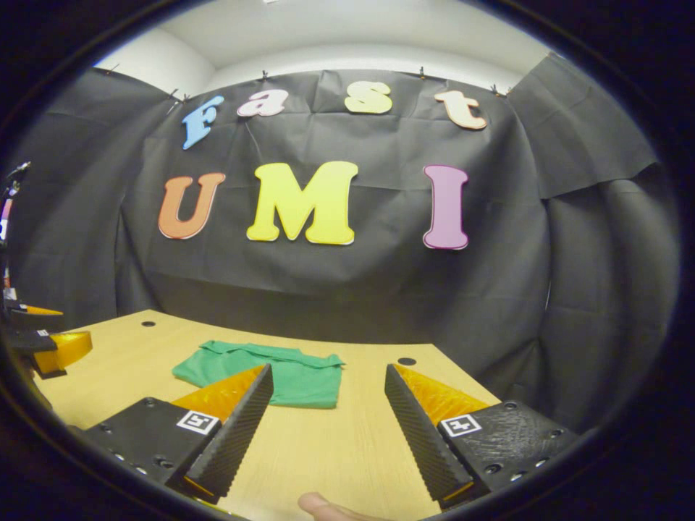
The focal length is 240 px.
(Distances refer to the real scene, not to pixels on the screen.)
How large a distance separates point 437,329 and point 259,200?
78.4cm

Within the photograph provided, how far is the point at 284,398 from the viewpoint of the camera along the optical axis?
36.6 cm

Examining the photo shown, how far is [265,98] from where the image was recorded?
77.6 centimetres

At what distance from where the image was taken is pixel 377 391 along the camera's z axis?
43.2 cm

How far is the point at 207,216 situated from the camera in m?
0.71

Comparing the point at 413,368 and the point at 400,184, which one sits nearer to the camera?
the point at 413,368

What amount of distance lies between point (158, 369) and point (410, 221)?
832 mm

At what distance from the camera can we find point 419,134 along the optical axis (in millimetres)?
717

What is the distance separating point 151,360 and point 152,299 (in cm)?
48.9

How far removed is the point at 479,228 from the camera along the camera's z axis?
2.162 feet

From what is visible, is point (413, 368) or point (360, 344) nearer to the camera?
point (413, 368)

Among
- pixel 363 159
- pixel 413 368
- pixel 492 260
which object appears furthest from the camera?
pixel 363 159

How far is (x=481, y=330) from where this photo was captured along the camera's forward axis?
2.107 ft

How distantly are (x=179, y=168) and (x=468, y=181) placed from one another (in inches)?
45.15

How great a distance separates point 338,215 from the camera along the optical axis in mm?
704

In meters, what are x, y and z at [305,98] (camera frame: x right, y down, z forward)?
(-0.170, -0.819, 0.766)

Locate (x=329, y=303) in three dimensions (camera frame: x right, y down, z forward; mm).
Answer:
(-54, 151, 700)

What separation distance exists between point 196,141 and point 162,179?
25.3cm

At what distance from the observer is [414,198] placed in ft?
2.25

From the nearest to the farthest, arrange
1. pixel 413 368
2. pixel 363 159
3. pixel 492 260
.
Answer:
pixel 413 368 < pixel 492 260 < pixel 363 159

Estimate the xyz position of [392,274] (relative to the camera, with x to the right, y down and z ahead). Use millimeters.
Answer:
(137, 48, 688)

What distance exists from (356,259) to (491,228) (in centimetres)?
47.0

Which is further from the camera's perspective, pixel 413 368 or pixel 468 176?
pixel 468 176
